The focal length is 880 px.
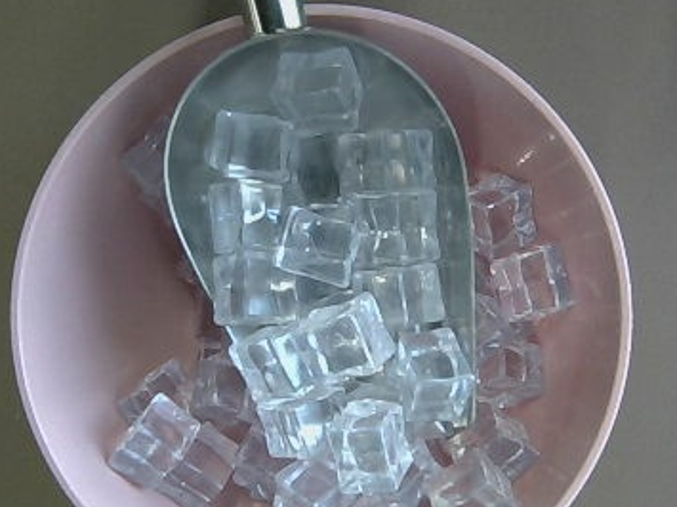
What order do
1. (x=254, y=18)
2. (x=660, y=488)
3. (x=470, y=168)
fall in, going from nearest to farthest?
(x=254, y=18), (x=470, y=168), (x=660, y=488)

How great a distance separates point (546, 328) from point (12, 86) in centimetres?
25.2

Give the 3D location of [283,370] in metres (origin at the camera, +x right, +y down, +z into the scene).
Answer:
(-0.018, 0.039, 0.291)

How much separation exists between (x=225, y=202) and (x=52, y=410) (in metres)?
0.091

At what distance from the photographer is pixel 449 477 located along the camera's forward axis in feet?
0.979

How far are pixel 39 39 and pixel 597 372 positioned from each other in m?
0.276

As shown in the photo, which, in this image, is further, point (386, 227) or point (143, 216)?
point (143, 216)

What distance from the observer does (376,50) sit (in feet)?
0.869

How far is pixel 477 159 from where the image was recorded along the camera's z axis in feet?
1.078

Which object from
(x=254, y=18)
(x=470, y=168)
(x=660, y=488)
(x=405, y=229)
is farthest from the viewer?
(x=660, y=488)

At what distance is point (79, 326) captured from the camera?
31.7 centimetres

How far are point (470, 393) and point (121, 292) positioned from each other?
0.142 meters

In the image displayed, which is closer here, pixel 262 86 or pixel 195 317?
pixel 262 86

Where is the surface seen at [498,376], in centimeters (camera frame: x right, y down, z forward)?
(6.0, 4.6, 32.4)

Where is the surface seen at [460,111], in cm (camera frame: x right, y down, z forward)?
(4.2, -4.9, 30.9)

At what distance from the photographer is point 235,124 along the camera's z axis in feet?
0.959

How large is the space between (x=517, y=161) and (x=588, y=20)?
9.8cm

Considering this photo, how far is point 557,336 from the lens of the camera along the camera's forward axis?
32.1 cm

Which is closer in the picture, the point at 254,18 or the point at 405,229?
the point at 254,18

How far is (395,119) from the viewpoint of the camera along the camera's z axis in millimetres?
284

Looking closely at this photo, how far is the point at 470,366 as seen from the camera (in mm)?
280

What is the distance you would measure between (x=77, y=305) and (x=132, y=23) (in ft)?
0.461

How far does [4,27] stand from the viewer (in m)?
0.398
